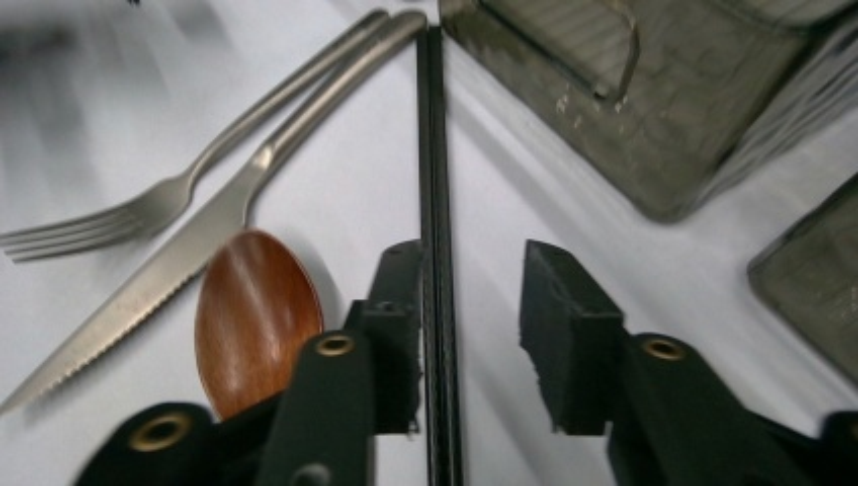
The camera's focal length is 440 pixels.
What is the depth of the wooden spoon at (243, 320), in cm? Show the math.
True size: about 4.0 cm
Edges: (195, 346), (310, 286)
Apparent size = sqrt((310 - 195)^2 + (346 - 286)^2) = 130 px
Distance = focal length * true size / apparent size = 440 * 4.0 / 130 = 13.5 cm
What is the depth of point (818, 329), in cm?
12.2
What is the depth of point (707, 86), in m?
0.109
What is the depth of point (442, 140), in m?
0.179
